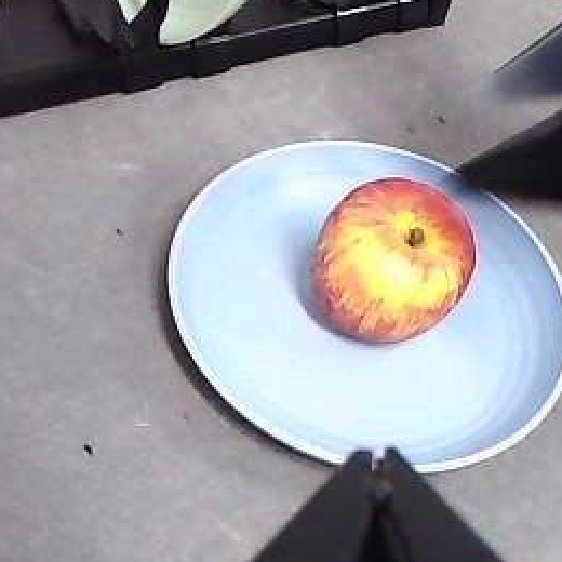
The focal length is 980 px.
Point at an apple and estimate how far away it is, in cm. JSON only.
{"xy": [394, 247], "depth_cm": 44.4}
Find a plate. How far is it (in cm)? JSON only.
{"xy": [452, 394], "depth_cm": 46.1}
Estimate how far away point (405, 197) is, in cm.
46.4
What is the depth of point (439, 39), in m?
0.64
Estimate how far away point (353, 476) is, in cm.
11.8
